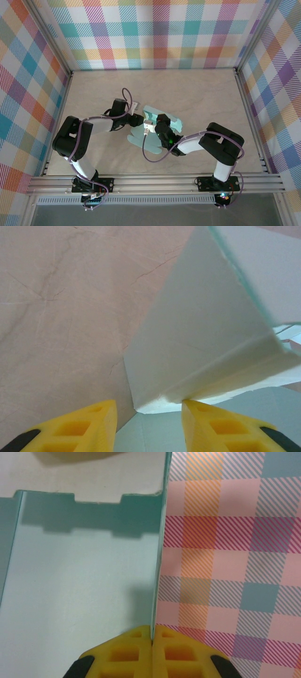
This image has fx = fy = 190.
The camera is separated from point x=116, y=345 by 5.3 in.
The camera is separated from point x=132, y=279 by 6.2 in.
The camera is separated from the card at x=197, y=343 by 2.6 in.
